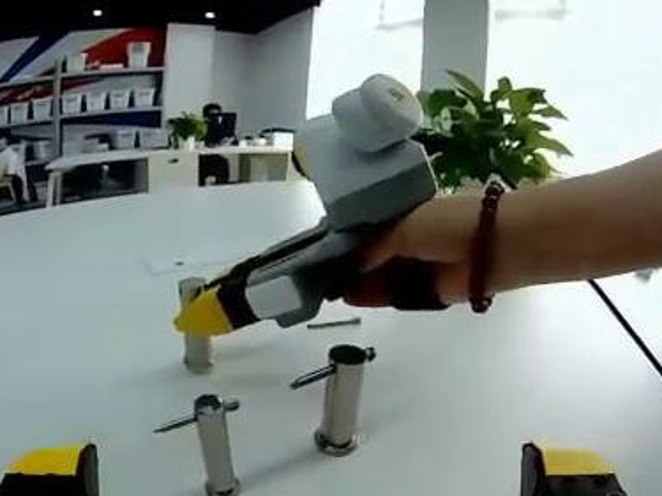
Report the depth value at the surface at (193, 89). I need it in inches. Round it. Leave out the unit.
191
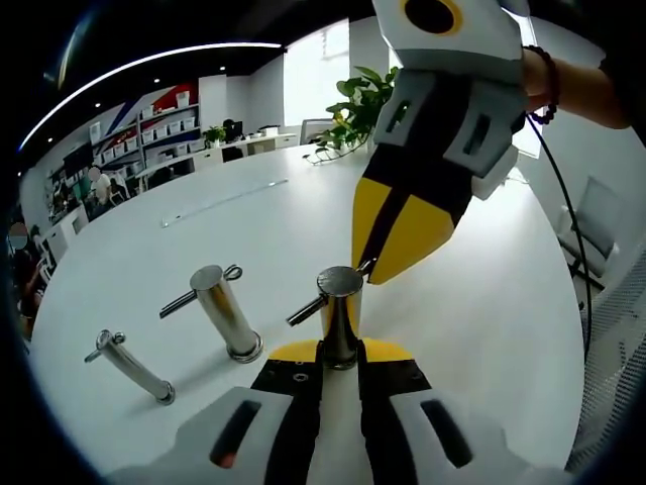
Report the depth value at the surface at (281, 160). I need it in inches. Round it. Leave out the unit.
29
